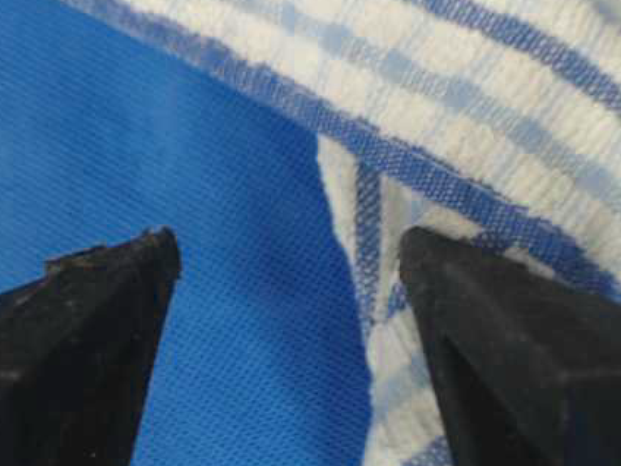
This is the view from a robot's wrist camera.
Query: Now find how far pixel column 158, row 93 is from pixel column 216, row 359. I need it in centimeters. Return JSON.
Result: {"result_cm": 5.3}
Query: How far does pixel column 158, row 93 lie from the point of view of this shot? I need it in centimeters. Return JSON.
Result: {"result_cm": 18.4}
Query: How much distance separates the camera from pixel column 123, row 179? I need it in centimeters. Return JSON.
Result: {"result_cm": 18.5}
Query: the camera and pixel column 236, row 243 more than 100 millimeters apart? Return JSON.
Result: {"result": true}
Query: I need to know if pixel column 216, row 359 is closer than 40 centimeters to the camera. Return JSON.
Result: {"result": true}
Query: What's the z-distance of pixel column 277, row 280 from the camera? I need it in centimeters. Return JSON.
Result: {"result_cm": 18.2}
